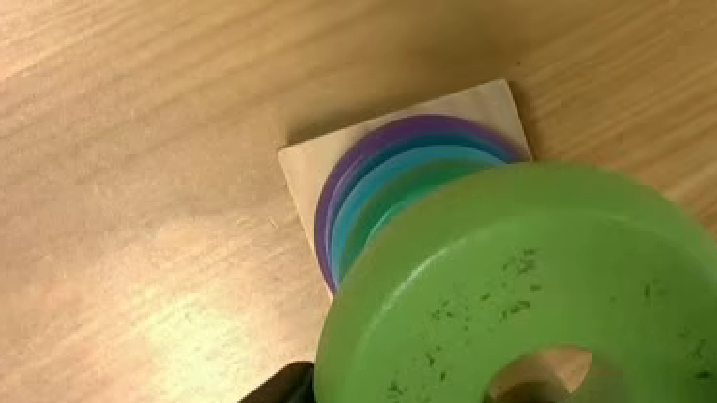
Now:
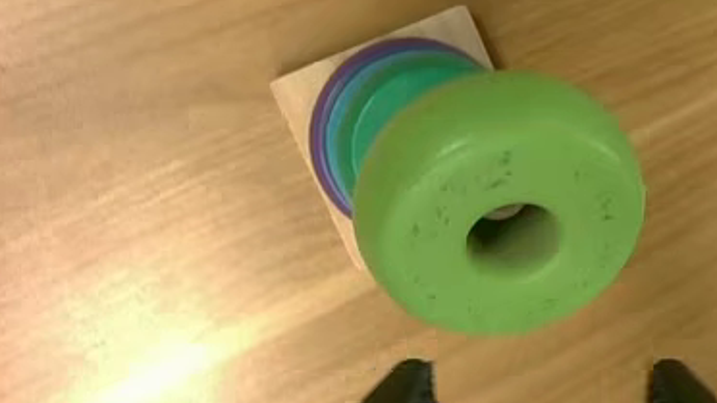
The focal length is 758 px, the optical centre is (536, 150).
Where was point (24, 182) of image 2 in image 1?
out of view
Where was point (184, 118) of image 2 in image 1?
[154, 239]
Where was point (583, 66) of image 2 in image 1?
[599, 127]
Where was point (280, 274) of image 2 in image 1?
hidden
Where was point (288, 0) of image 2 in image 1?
[256, 94]
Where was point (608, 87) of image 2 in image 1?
[629, 148]
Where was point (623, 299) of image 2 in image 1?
hidden
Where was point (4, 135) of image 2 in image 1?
out of view
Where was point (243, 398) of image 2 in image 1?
out of view
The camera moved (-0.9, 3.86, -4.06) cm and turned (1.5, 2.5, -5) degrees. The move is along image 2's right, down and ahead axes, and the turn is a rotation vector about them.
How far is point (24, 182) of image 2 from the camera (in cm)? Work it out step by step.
Same point in image 1: out of view, so can't triangulate
Depth ~ 28.5 cm
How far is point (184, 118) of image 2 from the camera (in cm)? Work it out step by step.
Same point in image 1: (154, 239)
Lens distortion: small
Corrected for the turn = (154, 239) rotated by (-1.5, -2.5, 5) degrees = (103, 225)
Shift in y = 225 - 118 = 107 px
Pixels from centre = 225 - 150 = 75 px
Depth = (focal length * move down - pixels from centre * move ahead) / shift = (758 * 3.86 - 75 * (-4.06)) / 107 = (2925.88 - (-304.5)) / 107 = 3230.38 / 107 = 30.2 cm
